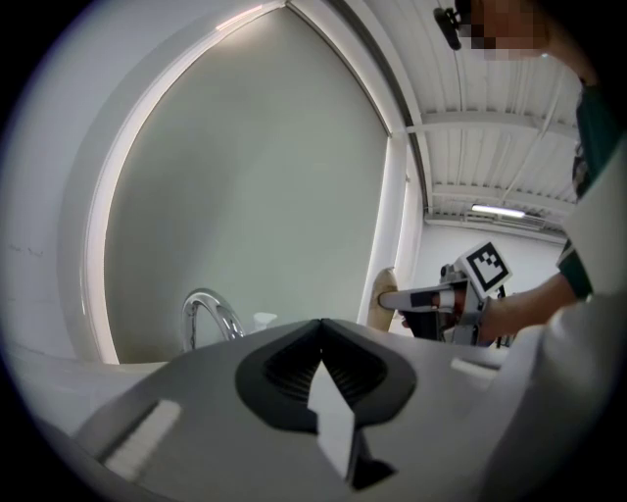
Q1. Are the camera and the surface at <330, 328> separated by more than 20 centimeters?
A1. No.

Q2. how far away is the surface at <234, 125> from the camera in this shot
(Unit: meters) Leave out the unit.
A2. 0.342

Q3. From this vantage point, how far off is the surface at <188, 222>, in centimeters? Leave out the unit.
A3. 31.1

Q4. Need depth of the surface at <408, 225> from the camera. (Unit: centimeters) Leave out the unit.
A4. 211.7

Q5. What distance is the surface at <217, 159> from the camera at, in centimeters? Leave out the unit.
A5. 33.5

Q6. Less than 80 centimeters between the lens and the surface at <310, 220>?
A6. Yes.

